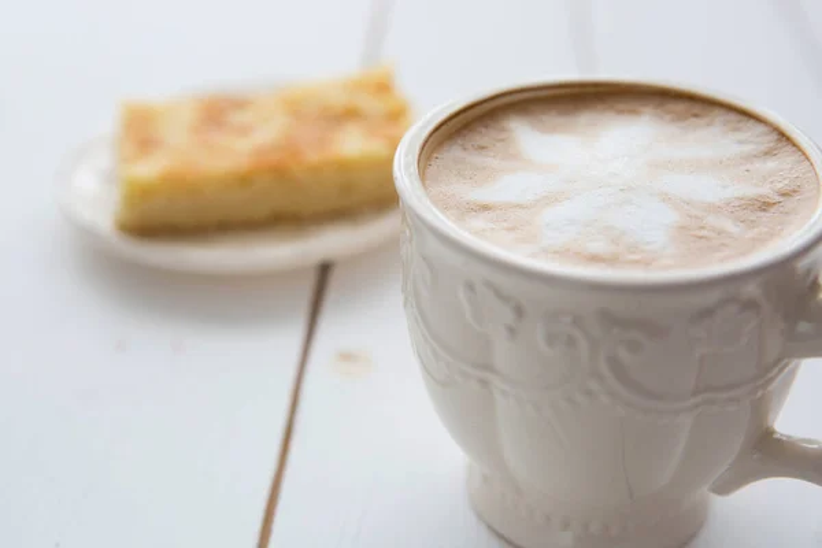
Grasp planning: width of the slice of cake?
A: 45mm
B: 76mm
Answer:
A
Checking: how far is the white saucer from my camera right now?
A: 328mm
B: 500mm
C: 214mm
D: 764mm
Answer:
B
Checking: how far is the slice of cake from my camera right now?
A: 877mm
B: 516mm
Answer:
B
